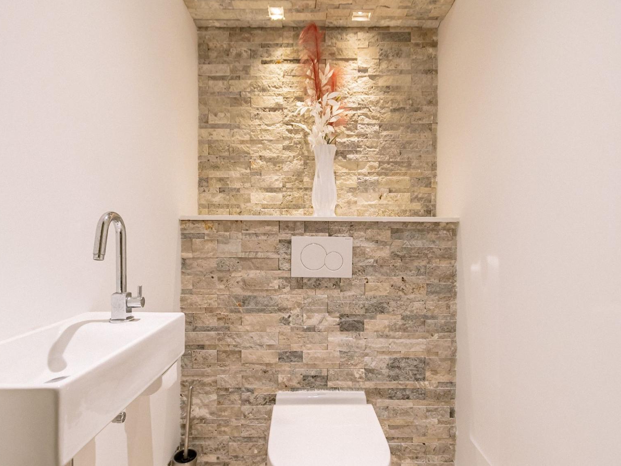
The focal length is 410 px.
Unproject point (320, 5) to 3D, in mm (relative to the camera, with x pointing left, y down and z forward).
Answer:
(-45, -999, 1812)

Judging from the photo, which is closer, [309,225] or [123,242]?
[123,242]

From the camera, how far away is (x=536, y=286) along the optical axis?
1.12m

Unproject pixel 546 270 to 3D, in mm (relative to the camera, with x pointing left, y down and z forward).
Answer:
(-617, 97, 1080)

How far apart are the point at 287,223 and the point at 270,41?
37.0 inches

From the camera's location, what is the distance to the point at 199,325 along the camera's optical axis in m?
1.74

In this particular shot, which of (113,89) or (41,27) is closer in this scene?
(41,27)

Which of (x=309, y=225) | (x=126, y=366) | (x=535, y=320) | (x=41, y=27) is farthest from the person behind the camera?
(x=309, y=225)

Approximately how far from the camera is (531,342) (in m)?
1.15

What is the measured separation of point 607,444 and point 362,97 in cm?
164

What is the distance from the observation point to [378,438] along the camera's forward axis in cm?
136

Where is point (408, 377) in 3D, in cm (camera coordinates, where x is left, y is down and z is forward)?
(-41, 61, 175)

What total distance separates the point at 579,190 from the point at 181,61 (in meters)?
1.54

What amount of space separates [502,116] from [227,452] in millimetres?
1676

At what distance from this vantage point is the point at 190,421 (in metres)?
1.74

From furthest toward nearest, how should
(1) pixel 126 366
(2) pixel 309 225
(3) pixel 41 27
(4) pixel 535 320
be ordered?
1. (2) pixel 309 225
2. (4) pixel 535 320
3. (3) pixel 41 27
4. (1) pixel 126 366

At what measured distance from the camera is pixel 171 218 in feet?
5.32

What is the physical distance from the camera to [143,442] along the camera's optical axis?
4.47 ft

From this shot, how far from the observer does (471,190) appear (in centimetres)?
159

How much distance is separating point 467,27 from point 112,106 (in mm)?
1344

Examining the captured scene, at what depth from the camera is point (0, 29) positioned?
0.74 m

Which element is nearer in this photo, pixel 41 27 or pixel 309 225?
pixel 41 27

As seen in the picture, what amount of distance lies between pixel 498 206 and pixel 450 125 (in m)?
0.60
